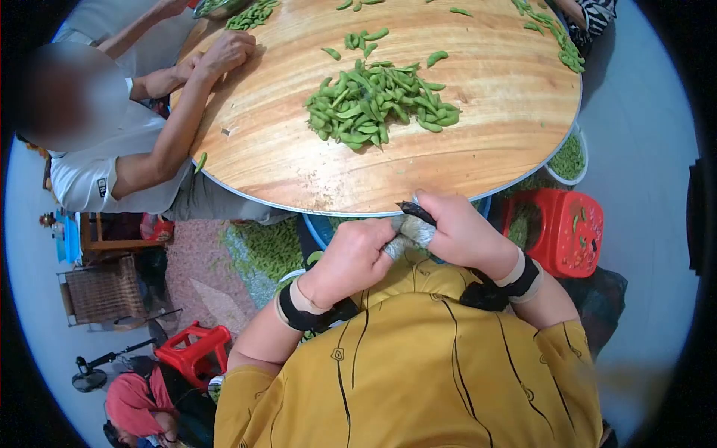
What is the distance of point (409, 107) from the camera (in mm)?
309

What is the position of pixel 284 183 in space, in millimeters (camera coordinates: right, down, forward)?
(-110, -53, 345)

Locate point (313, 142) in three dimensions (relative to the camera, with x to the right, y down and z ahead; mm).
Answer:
(-65, -117, 341)

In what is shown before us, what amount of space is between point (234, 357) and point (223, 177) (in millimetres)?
307

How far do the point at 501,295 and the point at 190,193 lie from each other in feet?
2.61

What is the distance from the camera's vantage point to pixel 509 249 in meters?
0.21

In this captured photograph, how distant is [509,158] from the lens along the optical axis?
0.29m

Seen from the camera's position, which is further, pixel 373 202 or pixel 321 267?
pixel 373 202

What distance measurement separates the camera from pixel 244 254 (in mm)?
1231

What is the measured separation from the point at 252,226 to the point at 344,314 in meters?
1.09

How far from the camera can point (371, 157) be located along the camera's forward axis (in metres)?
0.33

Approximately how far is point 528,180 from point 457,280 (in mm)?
904

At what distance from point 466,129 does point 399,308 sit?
0.899ft

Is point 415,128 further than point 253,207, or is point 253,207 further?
point 253,207

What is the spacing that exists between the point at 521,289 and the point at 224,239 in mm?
1442

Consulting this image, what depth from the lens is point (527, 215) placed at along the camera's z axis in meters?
0.98

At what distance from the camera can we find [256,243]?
1.18 metres

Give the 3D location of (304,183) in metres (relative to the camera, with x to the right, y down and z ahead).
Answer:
(-0.078, -0.052, 0.340)

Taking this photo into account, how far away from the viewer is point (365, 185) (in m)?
0.33

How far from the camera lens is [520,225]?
979 millimetres

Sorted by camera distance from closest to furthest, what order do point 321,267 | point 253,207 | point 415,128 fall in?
point 321,267 → point 415,128 → point 253,207

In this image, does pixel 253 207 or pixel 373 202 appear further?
pixel 253 207

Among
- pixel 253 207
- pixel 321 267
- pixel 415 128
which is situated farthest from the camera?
pixel 253 207
